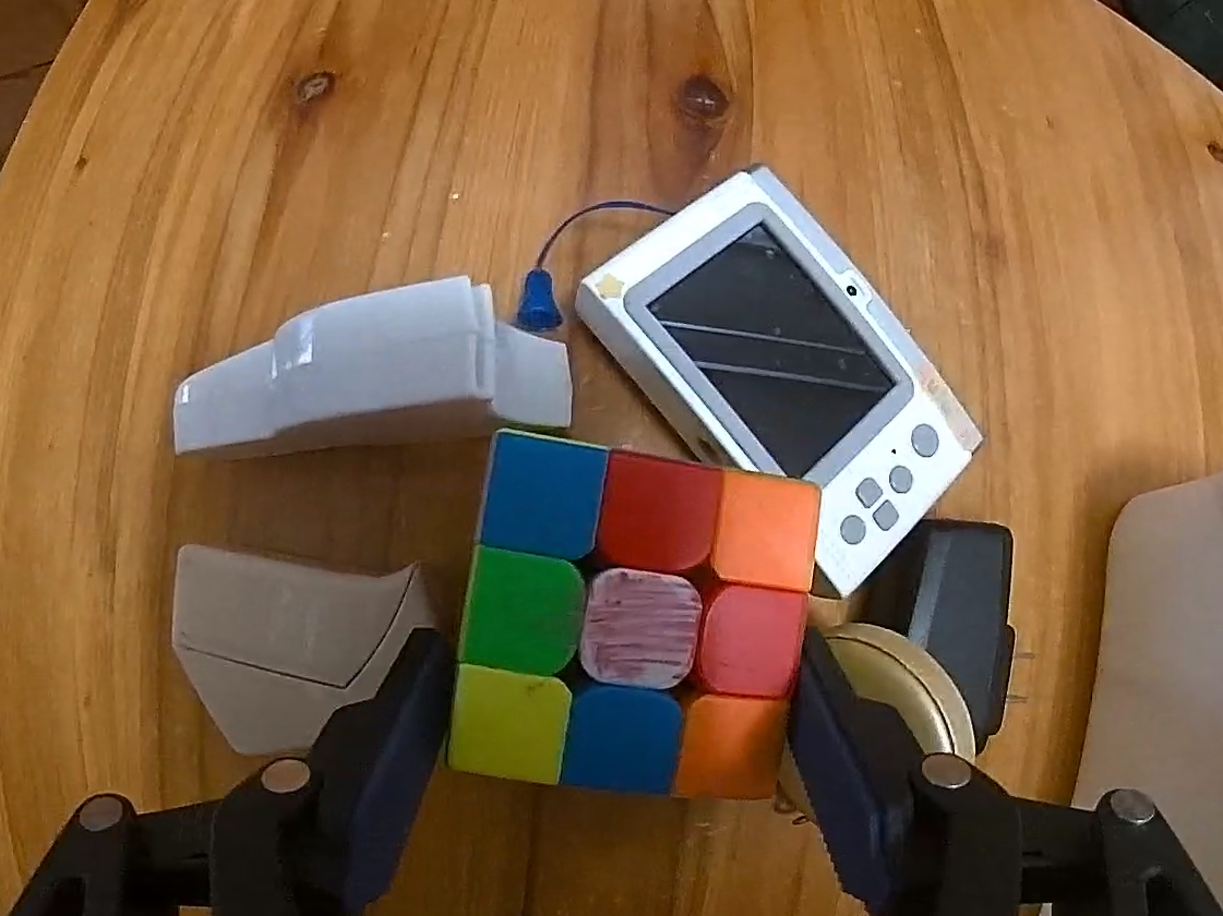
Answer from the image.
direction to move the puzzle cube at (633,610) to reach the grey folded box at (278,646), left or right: left
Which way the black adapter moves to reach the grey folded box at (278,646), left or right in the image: left.
